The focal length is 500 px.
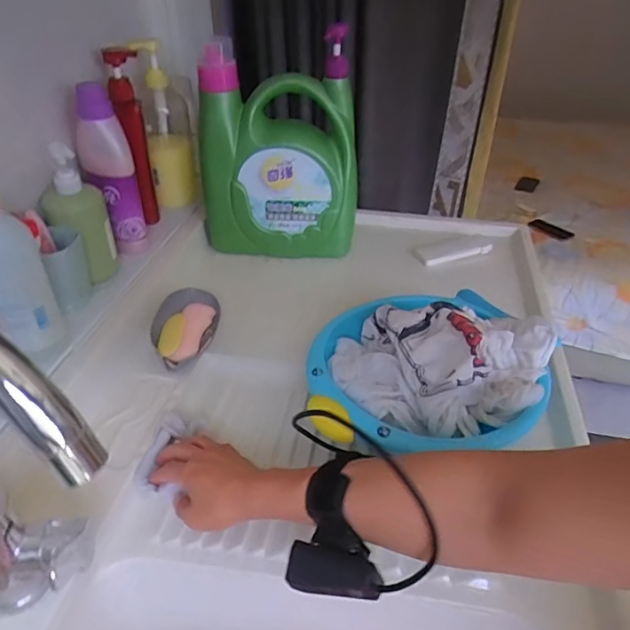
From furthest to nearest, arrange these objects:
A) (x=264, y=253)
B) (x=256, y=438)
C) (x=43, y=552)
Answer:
(x=264, y=253) → (x=256, y=438) → (x=43, y=552)

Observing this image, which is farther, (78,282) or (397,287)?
(397,287)

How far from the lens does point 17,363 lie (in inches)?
8.24

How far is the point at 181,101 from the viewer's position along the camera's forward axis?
860mm

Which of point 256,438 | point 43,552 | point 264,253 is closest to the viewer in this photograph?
point 43,552

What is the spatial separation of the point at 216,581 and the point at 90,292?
0.407m

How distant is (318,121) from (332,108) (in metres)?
0.297

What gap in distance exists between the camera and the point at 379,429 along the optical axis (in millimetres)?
465

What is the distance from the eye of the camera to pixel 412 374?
1.637ft

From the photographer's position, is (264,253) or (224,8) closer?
(264,253)

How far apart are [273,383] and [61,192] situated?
36.9 centimetres

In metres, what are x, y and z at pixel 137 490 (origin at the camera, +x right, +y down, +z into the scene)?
(-0.182, 0.180, 0.516)

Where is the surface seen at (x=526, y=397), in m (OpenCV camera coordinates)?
(0.202, 0.078, 0.480)

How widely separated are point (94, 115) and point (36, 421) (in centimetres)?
58.0

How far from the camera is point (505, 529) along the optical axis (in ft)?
0.983

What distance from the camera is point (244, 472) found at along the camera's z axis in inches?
18.10

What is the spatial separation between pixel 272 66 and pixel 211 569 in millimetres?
938

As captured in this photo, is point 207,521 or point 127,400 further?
point 127,400

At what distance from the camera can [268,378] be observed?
25.64 inches

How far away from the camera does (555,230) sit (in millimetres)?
2200

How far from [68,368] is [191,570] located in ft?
0.912

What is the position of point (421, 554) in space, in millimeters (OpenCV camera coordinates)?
(74, 166, 349)

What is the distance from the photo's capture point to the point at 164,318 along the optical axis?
2.173ft
